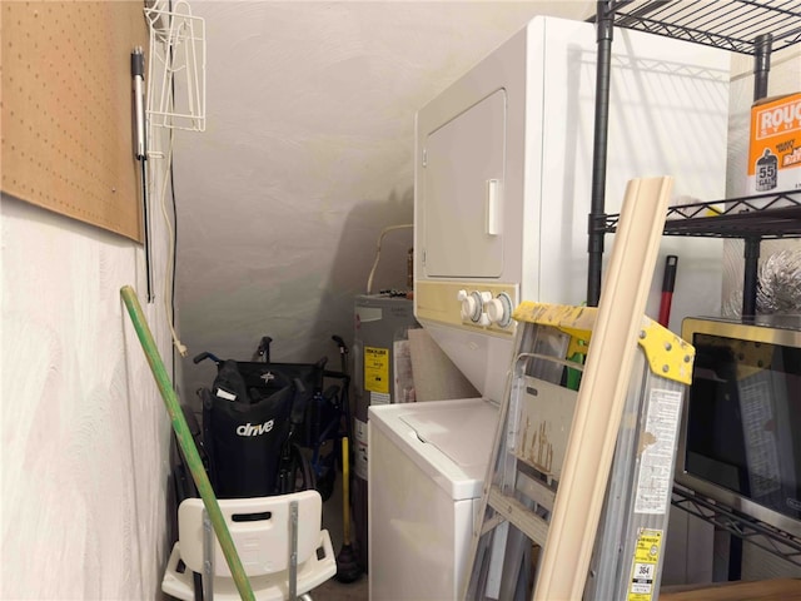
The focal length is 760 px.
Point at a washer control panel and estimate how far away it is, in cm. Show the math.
Location: (467, 304)
Edge pixels: (414, 297), (513, 309)
Span in the image = √((513 - 414)² + (309 - 297)²) = 100 px
Actual span ≈ 37.3 cm
Distance = focal length · actual span / span in the image = 760 · 37.3 / 100 = 283.5 cm
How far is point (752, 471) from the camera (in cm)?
218.4
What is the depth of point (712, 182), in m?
2.802
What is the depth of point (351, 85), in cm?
382.6
